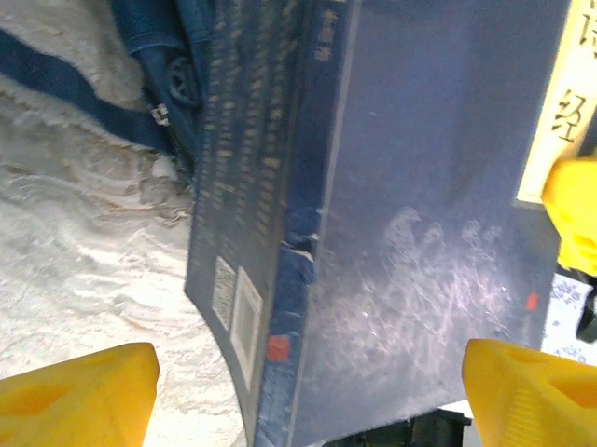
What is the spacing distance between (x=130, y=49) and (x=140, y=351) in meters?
0.212

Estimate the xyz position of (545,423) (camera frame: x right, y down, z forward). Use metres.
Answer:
(0.042, 0.034, 0.062)

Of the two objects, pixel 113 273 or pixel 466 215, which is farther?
pixel 113 273

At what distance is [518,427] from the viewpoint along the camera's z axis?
0.070m

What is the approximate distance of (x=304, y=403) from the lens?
0.328 ft

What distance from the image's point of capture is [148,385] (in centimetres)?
8.9

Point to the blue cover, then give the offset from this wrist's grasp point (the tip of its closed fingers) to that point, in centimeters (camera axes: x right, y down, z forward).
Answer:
(401, 234), offset (2.7, -3.2, 1.3)

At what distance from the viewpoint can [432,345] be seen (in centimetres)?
12.3

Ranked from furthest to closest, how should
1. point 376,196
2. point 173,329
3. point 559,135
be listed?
1. point 173,329
2. point 559,135
3. point 376,196

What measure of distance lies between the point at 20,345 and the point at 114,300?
0.053 meters

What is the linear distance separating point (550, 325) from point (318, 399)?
0.733 m

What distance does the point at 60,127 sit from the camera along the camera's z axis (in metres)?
0.211

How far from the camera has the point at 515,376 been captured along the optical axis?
0.231 feet

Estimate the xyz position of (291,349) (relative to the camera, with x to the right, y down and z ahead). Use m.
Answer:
(-0.003, 0.033, 0.097)

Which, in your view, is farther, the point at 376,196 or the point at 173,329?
the point at 173,329

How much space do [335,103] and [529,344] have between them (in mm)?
134

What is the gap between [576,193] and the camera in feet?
0.415

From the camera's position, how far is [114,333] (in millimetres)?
230
